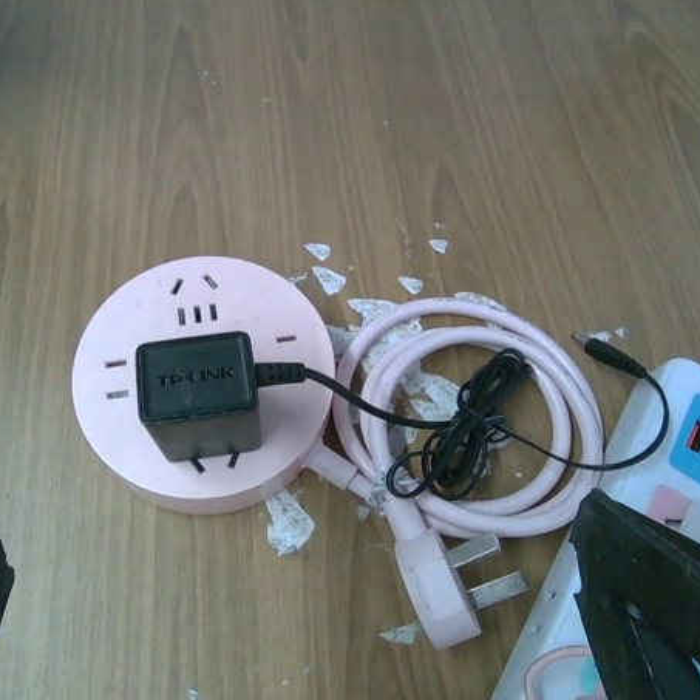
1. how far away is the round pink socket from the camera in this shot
~245 millimetres.
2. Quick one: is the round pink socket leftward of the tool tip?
Yep.
